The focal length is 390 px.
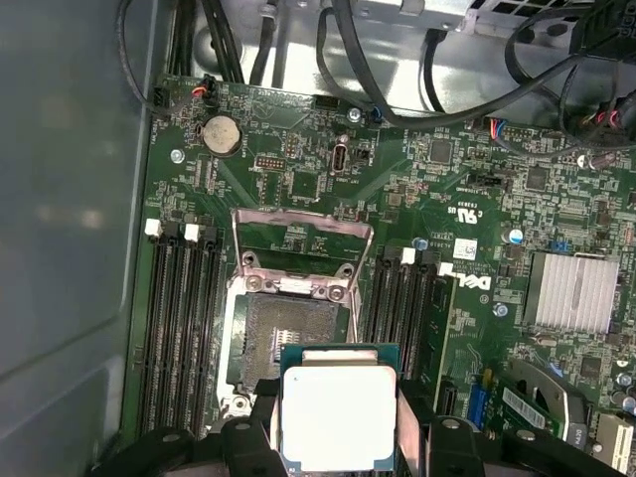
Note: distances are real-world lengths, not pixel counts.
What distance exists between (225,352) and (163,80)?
0.514ft

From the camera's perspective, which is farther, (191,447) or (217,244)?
(217,244)

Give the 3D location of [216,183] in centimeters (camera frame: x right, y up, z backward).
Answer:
(-5.7, 3.4, -22.2)

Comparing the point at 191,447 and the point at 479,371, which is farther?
the point at 479,371

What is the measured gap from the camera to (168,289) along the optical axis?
222 mm

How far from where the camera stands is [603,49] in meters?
0.168

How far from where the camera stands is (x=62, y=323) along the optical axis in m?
0.162

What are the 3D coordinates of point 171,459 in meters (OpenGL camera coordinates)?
(-0.035, -0.051, -0.093)

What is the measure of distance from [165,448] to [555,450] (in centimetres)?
9.5

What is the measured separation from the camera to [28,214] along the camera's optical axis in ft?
0.436

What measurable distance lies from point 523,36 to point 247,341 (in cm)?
24.6

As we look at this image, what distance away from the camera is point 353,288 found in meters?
0.226

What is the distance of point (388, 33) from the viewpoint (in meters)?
0.233

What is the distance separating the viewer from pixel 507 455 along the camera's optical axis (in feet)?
0.331

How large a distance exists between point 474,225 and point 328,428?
0.145m

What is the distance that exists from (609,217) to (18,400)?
0.302 meters

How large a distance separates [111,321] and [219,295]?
2.24 inches

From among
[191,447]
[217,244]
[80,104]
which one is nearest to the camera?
[191,447]

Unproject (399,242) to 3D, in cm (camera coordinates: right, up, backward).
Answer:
(4.7, 0.0, -22.7)

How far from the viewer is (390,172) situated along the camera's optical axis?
0.225m

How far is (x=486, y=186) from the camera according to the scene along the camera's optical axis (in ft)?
0.722

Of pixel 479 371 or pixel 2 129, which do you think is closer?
pixel 2 129

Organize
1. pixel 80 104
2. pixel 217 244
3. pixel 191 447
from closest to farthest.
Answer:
pixel 191 447
pixel 80 104
pixel 217 244
